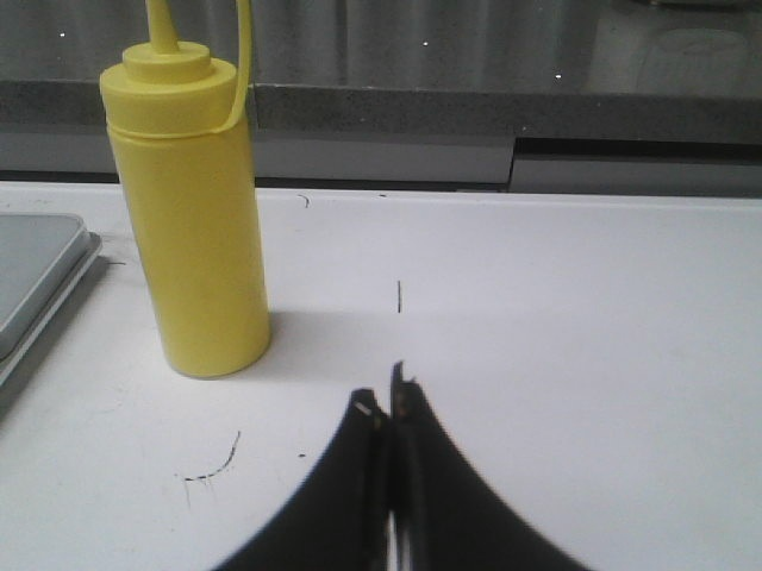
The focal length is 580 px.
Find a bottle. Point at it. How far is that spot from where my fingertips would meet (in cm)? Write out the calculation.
Where the fingertips would meet: at (392, 432), depth ≈ 11.7 cm
Bottle: at (173, 98), depth ≈ 24.4 cm
Forward = object depth − fingertip depth = 24.4 − 11.7 = 12.7 cm
Right of the fingertips ≈ -8.7 cm
Down from the fingertips ≈ -10.4 cm
Total distance = √(forward² + right² + down²) = √(12.7² + (-8.7)² + (-10.4)²) = 18.6 cm
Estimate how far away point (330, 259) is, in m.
0.44
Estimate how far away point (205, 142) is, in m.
0.26
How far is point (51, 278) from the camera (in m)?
0.36
